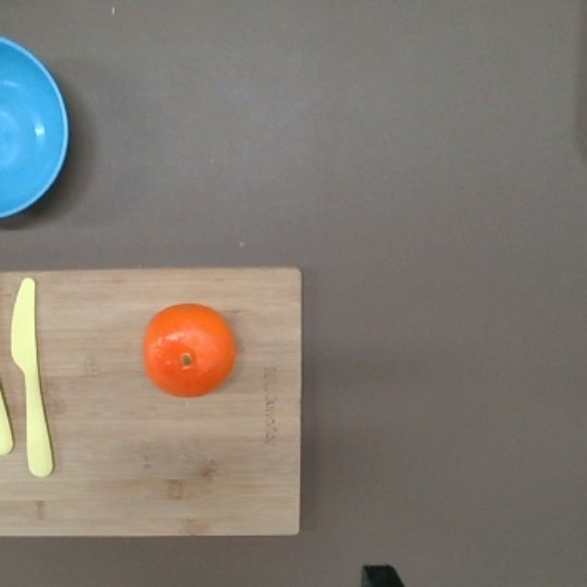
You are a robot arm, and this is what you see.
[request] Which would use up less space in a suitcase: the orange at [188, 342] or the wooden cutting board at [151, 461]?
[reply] The orange.
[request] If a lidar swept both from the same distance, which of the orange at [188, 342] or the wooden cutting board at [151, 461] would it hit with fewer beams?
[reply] The orange.
